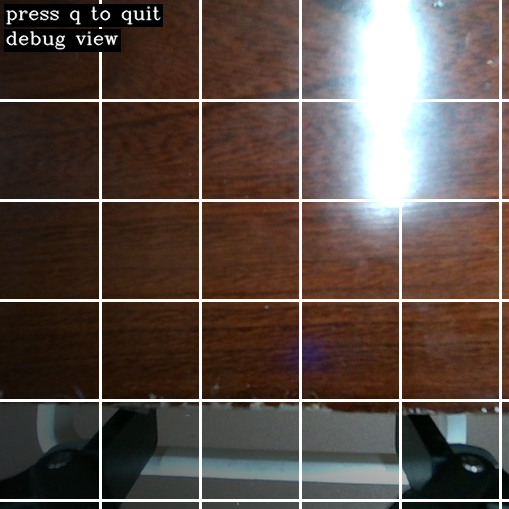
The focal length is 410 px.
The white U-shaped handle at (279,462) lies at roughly 7 inches from the camera.
